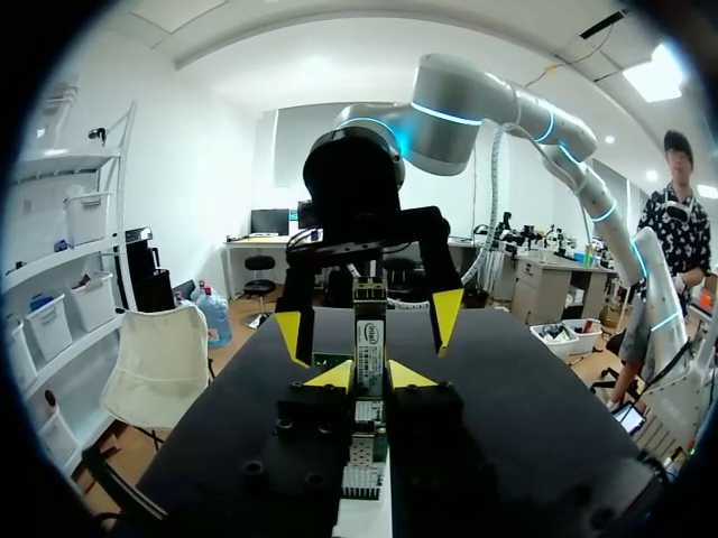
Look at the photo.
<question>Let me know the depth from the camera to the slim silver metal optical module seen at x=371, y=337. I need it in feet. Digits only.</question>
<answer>0.3</answer>
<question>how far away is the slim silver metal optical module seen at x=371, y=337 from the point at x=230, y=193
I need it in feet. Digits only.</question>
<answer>9.9</answer>
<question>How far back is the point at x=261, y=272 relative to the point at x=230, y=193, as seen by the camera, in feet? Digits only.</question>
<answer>1.5</answer>
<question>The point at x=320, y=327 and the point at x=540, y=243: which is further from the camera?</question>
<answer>point at x=540, y=243</answer>
